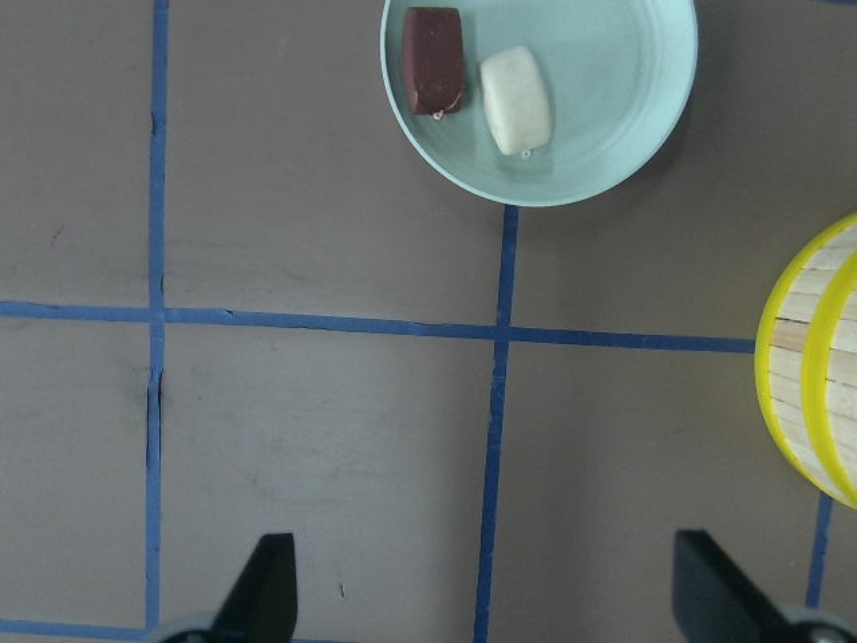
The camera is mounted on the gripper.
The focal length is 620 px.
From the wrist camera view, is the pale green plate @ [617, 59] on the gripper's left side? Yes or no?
no
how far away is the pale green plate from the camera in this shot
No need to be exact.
41 centimetres
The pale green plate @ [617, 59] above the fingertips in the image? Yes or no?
yes
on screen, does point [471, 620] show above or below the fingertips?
below
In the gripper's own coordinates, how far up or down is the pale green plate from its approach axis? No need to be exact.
up 20 centimetres
